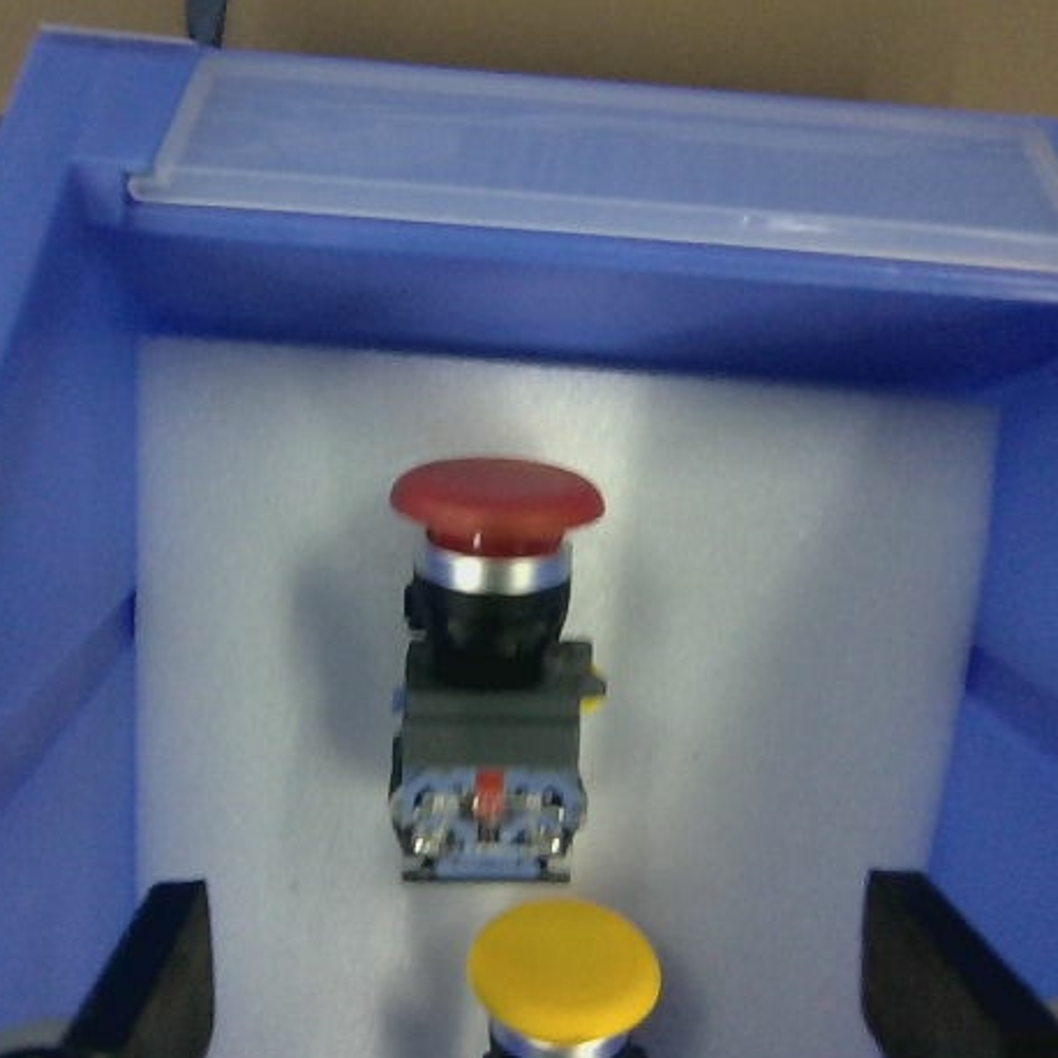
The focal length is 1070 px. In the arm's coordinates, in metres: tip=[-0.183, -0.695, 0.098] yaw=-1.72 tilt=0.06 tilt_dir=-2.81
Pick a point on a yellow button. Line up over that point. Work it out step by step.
Yellow button: at (564, 971)
Where the gripper would land: (511, 793)
Error right in the picture: about 0.010 m
Error up in the picture: about -0.043 m
Picture right, in the arm's axes = (cos(yaw), sin(yaw)) = (cos(-1.72), sin(-1.72)) = (-0.149, -0.989)
Picture up, in the arm's axes = (-sin(yaw), cos(yaw)) = (0.989, -0.149)
Move = error right * picture right + error up * picture up = 0.010 * (-0.149, -0.989) + (-0.043) * (0.989, -0.149) = (-0.044, -0.003) m
New position = tip + move = (-0.183, -0.695) + (-0.044, -0.003) = (-0.227, -0.698) m
Distance to move = sqrt((-0.044)^2 + (-0.003)^2) = 0.044 m
Lined up already (within 0.02 m)? 0.044 >= 0.02, so no
